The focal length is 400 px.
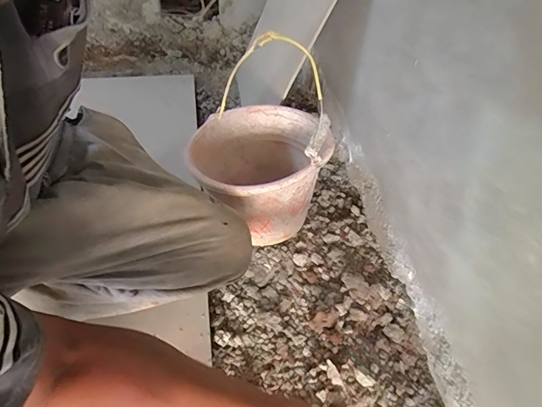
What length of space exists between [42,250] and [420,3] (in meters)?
0.596

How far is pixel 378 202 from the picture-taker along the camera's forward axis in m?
0.768

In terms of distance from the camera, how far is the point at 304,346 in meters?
0.671

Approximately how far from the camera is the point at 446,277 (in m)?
0.562

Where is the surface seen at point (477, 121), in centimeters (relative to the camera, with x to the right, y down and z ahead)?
(24.5, -9.7, 47.3)

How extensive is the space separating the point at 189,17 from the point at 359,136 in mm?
961

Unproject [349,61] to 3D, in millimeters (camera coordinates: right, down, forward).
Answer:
(163, -294, 826)

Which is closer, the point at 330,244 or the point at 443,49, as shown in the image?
the point at 443,49

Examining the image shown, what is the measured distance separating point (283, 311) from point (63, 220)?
415mm

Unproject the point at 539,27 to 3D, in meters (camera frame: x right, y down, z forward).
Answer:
(0.265, -0.173, 0.393)

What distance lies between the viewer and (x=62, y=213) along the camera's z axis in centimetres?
41.9

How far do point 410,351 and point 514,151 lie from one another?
1.269ft

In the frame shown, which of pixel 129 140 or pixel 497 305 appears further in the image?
pixel 129 140

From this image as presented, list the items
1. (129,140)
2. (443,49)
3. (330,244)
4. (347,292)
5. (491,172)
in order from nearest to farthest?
(491,172) < (443,49) < (129,140) < (347,292) < (330,244)

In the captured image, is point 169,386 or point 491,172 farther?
point 491,172

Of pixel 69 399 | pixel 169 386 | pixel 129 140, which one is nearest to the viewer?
pixel 69 399

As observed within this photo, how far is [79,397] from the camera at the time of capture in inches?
12.94

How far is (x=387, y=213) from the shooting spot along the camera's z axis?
0.736 m

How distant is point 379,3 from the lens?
27.20 inches

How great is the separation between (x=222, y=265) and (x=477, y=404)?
0.379 metres

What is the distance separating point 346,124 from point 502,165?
0.478 metres

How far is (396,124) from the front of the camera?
0.661 meters

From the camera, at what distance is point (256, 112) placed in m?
0.831
